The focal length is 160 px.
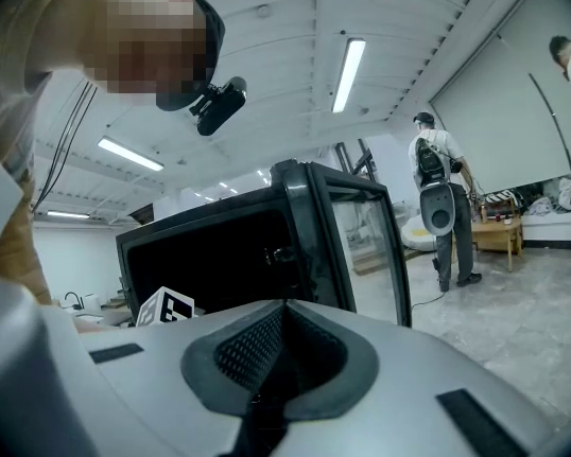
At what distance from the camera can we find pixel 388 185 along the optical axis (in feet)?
12.439

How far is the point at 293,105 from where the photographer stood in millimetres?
2155

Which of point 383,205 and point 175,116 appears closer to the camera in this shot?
point 383,205

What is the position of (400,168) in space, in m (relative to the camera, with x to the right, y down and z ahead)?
(2.692, -1.395, 3.124)

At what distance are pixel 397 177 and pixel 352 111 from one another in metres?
1.950

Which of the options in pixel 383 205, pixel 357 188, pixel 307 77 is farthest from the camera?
pixel 307 77

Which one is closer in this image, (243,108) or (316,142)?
(243,108)

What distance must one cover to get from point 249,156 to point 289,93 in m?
1.669

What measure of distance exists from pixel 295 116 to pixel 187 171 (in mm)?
2597

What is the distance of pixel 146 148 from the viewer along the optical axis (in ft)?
6.698

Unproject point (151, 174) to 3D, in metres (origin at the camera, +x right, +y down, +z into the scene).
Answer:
(-2.924, -1.144, 2.797)

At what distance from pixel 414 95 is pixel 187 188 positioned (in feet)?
17.279

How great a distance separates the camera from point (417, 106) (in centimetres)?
192.8

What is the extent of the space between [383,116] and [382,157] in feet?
3.830

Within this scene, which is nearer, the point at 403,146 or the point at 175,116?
the point at 175,116

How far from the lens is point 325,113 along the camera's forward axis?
8.129 ft

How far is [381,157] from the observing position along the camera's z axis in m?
3.663

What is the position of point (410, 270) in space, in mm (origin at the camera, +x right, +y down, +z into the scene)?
(1832, 645, 1986)

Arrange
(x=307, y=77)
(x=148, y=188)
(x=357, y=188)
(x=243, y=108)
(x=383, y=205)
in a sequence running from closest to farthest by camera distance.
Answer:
(x=357, y=188) → (x=383, y=205) → (x=307, y=77) → (x=243, y=108) → (x=148, y=188)

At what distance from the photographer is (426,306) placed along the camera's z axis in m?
1.161

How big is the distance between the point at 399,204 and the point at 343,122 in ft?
7.209

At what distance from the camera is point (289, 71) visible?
1.496 meters

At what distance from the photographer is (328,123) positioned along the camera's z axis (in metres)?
2.805
